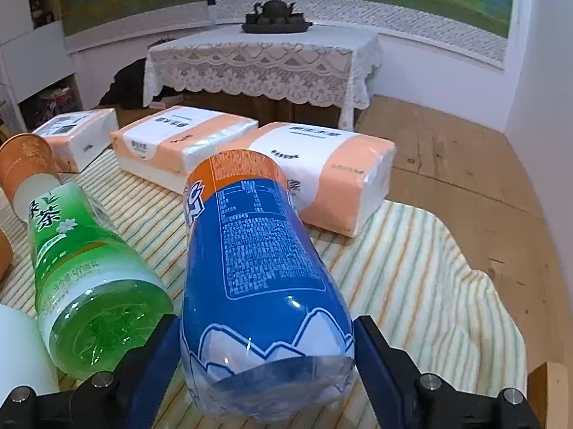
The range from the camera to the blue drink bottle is 4.0 inches.
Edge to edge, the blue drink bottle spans 2.2 inches.
